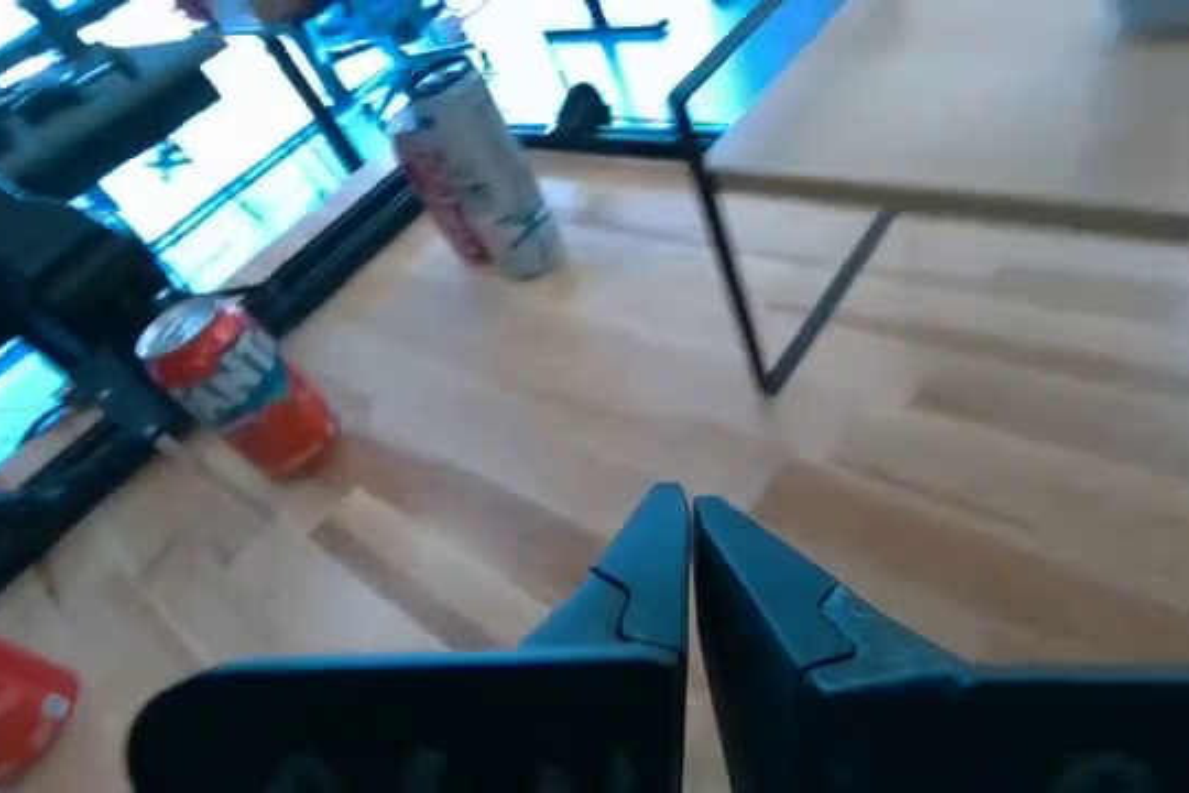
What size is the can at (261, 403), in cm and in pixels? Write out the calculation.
Physical span ≈ 13.0 cm
Edge pixels: (162, 311), (320, 458)
Span in the image = √((320 - 162)² + (458 - 311)²) = 216 px
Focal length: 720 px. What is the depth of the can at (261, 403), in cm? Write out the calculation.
Depth = focal length · physical span / span in the image = 720 · 13.0 / 216 = 43.3 cm
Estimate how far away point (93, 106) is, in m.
0.820
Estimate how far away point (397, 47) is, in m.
3.118
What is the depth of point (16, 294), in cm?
48.9
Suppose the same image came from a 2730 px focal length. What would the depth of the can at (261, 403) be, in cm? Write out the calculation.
Depth = focal length · physical span / span in the image = 2730 · 13.0 / 216 = 164.3 cm
